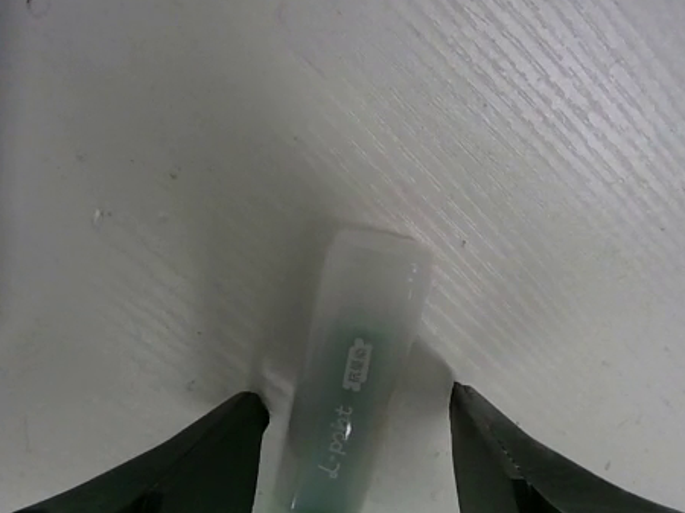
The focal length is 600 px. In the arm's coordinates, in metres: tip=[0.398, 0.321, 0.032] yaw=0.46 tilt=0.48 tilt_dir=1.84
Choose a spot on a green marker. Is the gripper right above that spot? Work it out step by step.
Green marker: at (340, 455)
Going straight down, the gripper lands at: (354, 400)
Gap right in the picture: about -0.004 m
Gap up in the picture: about -0.011 m
Picture right, in the arm's axes = (cos(yaw), sin(yaw)) = (cos(0.46), sin(0.46)) = (0.896, 0.444)
Picture up, in the arm's axes = (-sin(yaw), cos(yaw)) = (-0.444, 0.896)
Move = gap right * picture right + gap up * picture up = -0.004 * (0.896, 0.444) + (-0.011) * (-0.444, 0.896) = (0.001, -0.012) m
Goal = tip + move = (0.398, 0.321) + (0.001, -0.012) = (0.399, 0.309) m
Distance to move = sqrt(0.001^2 + (-0.012)^2) = 0.012 m
Lined up (within 0.02 m)? 0.012 < 0.02, so yes
